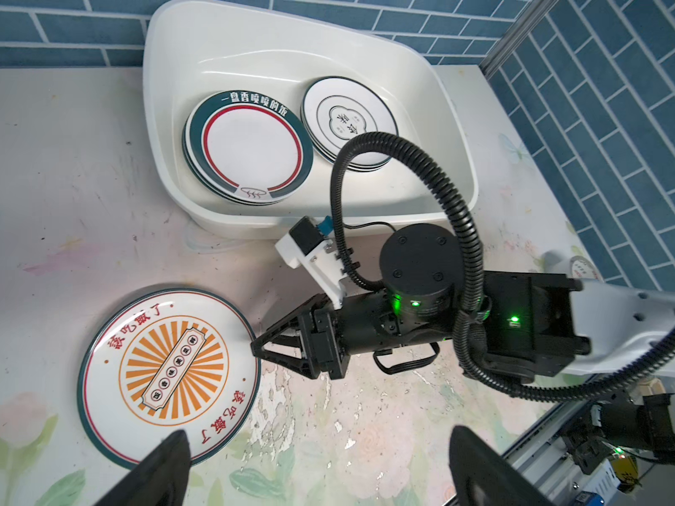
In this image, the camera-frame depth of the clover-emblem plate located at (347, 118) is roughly 52.6 cm.
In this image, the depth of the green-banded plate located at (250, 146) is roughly 42.7 cm.
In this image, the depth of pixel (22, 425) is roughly 23.9 cm.
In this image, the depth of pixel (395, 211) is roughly 51.5 cm.
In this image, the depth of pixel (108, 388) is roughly 27.0 cm.
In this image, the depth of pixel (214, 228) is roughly 34.0 cm.
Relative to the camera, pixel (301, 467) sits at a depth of 31.5 cm.
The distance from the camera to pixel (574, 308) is 21.6 cm.
